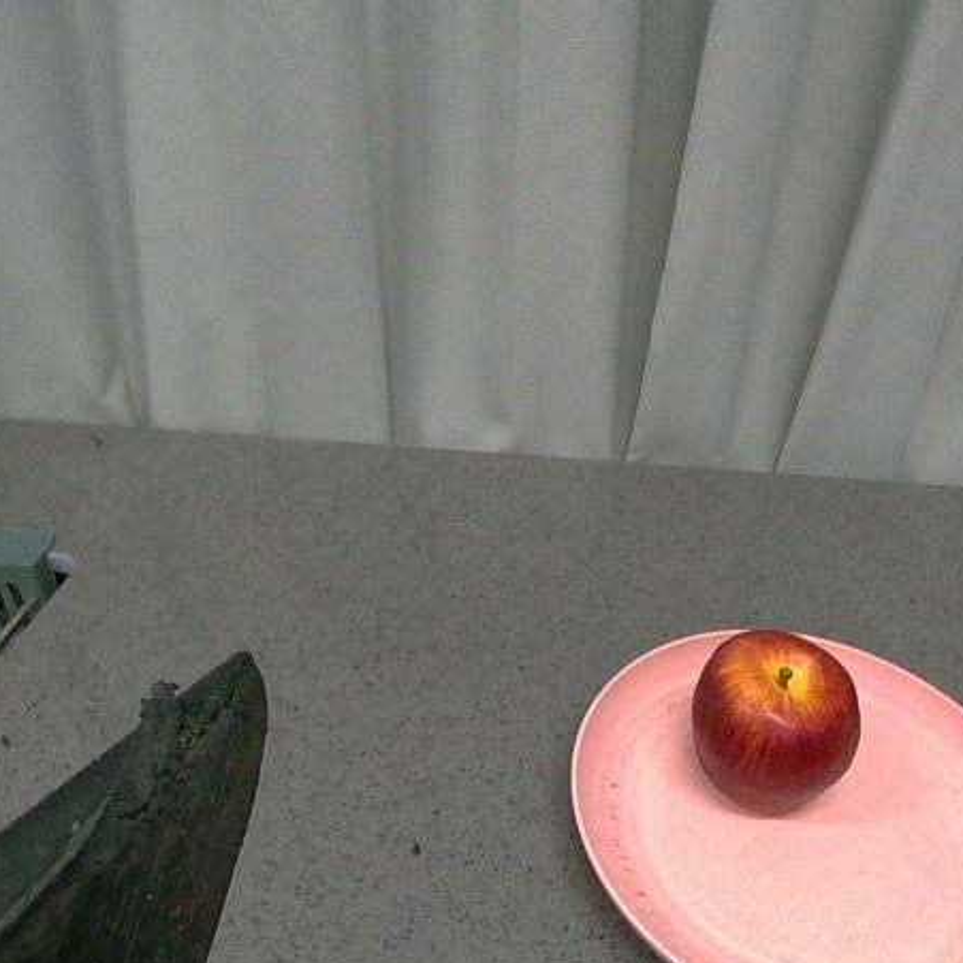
If a hand at the photo's centre retreats from the plate seen at column 872, row 906, does it go left or right?

left

Which sideways error, right or left from the camera's view, does the gripper have when the apple is the reference?

left

Facing the same way as the lens, would the apple be off to your right or left?

right

